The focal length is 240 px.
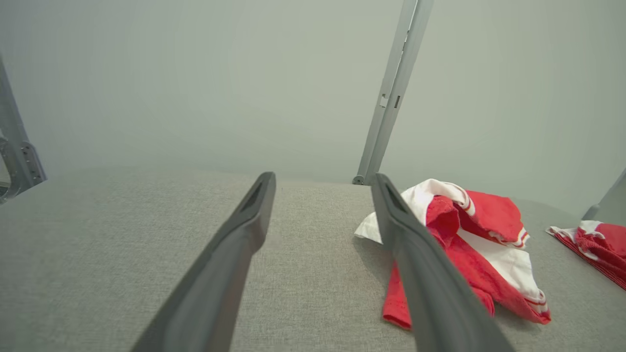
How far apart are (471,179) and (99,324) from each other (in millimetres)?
973

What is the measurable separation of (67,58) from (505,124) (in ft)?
4.020

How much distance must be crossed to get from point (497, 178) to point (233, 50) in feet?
3.088

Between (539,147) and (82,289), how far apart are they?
3.781 feet

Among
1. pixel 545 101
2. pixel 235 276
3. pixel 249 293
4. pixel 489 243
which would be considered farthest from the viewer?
pixel 545 101

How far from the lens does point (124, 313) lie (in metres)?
0.193

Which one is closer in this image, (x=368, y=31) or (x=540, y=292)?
(x=540, y=292)

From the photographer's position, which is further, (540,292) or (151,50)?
(151,50)

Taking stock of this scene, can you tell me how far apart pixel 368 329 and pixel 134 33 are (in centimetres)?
73.0

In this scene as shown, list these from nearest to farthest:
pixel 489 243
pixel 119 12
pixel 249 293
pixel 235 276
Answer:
pixel 235 276
pixel 249 293
pixel 489 243
pixel 119 12

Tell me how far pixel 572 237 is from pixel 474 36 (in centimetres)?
51.9

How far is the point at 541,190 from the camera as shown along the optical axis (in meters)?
0.867

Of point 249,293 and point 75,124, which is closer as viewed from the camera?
point 249,293

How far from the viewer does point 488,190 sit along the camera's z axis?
2.779ft

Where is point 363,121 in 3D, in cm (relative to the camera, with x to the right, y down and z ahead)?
(15.2, -13.5, 69.3)

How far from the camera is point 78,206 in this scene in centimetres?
29.3

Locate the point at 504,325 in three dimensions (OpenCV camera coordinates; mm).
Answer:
(199, 162, 233)

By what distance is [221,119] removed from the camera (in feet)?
2.143

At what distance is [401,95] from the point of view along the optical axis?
0.671 m

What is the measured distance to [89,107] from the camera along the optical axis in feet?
1.986

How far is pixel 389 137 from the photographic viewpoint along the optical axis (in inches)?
28.64

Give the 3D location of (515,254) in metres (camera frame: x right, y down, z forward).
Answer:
(0.218, 0.092, 0.246)

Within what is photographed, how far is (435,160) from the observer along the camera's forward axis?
2.542 feet
